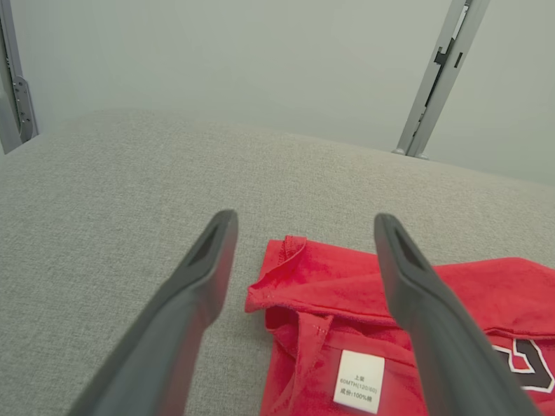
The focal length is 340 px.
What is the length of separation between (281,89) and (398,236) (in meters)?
0.81

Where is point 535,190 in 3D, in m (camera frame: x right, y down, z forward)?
(0.399, -0.028, 0.504)

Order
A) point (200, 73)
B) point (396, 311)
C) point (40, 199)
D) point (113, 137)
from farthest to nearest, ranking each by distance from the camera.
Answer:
point (200, 73), point (113, 137), point (40, 199), point (396, 311)

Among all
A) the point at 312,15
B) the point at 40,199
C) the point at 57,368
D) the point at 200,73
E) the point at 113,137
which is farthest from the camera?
the point at 200,73

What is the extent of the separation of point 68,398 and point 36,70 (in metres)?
0.94

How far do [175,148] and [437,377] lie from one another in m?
0.40

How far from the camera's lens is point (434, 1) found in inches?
28.31

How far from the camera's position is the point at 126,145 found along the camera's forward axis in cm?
40.8

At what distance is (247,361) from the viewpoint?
21.7 centimetres

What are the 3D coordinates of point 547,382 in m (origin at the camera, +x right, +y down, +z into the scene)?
(0.191, 0.124, 0.227)

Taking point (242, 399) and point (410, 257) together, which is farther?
point (242, 399)

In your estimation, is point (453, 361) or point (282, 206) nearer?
point (453, 361)

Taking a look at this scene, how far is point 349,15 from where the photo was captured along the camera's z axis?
74.9 cm

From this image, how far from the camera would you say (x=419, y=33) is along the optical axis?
2.485 feet

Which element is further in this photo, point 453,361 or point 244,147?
point 244,147

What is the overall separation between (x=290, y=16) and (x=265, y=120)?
0.25m

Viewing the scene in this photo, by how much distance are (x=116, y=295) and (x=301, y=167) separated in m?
0.25

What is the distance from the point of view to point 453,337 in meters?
0.07

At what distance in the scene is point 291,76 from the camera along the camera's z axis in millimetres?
830

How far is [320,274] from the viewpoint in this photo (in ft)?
0.85

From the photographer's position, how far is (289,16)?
759mm

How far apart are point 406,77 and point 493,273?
0.67 metres

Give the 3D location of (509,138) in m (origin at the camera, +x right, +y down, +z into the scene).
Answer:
(0.613, -0.185, 0.863)
